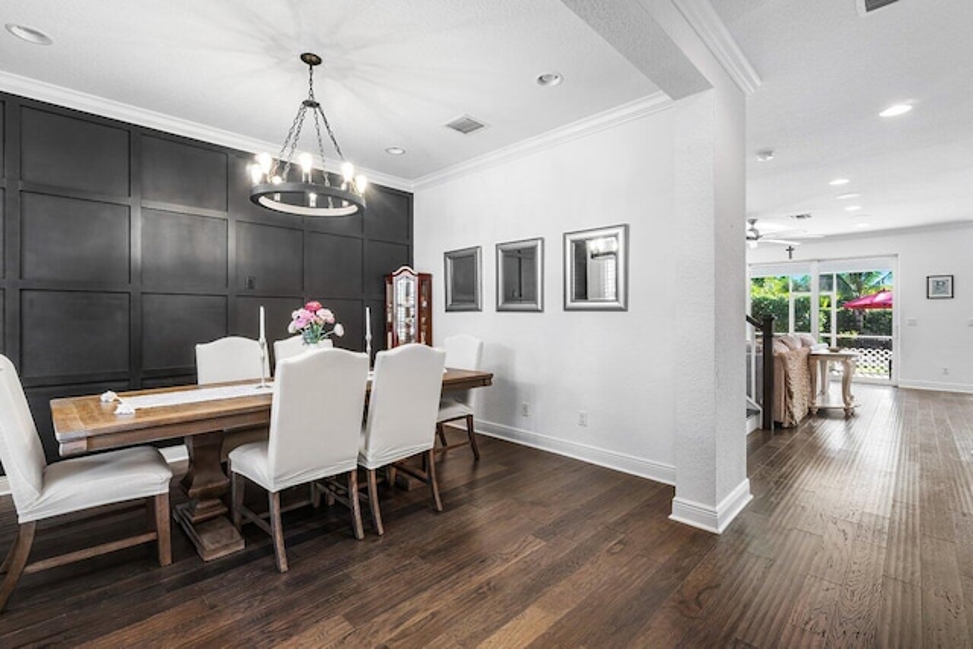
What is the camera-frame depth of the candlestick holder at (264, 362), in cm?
277.1
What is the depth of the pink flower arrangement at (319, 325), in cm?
286.0
